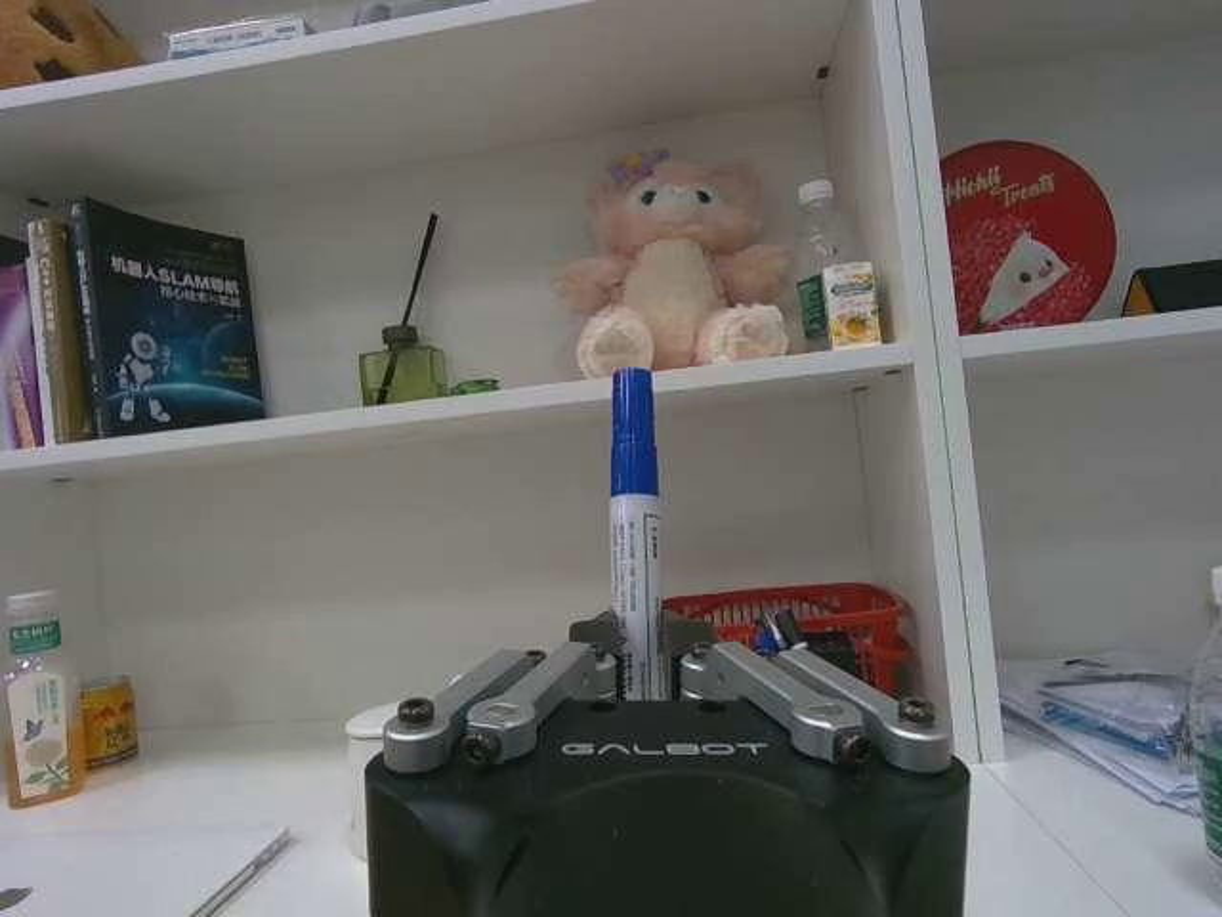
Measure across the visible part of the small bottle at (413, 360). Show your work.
Real span ≈ 9.5 cm
Edge pixels: (360, 368), (444, 357)
Span in the image = √((444 - 360)² + (368 - 357)²) = 85 px
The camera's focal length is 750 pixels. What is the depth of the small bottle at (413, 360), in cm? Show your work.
Depth = focal length × real span / span in the image = 750 × 9.5 / 85 = 83.8 cm
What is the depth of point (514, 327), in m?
0.866
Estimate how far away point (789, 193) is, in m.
0.825
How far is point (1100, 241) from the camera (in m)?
0.723
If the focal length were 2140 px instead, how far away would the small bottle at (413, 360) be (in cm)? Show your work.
Depth = focal length × real span / span in the image = 2140 × 9.5 / 85 = 239.2 cm
